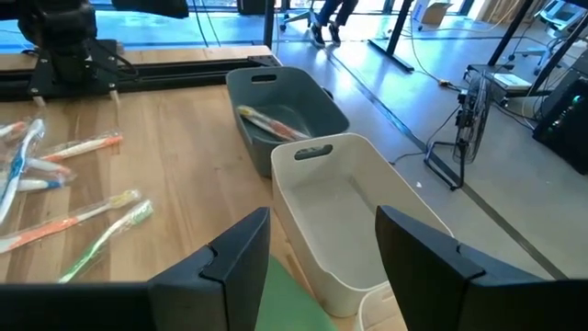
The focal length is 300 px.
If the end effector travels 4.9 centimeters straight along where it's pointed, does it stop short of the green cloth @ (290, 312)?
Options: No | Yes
Yes
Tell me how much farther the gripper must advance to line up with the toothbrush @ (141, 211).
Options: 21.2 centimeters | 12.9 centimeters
21.2 centimeters
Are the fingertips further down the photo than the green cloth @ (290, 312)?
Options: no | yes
no
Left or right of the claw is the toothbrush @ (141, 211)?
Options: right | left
left
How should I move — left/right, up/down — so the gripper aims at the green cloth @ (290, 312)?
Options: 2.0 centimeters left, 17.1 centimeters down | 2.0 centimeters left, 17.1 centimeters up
2.0 centimeters left, 17.1 centimeters down
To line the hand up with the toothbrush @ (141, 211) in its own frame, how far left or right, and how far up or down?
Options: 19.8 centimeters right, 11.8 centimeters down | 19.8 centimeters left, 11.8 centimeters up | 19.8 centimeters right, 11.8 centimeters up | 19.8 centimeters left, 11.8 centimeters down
19.8 centimeters left, 11.8 centimeters down
